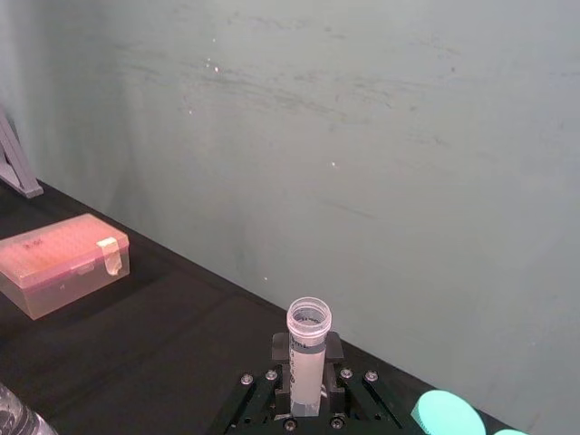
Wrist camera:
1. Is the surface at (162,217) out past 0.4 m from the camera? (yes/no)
yes
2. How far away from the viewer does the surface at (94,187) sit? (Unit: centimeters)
123.4
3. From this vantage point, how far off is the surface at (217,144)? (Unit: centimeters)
85.0
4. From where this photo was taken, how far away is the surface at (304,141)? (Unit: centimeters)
73.1
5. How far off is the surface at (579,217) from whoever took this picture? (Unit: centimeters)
52.0
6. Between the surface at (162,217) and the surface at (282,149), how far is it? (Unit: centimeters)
50.5
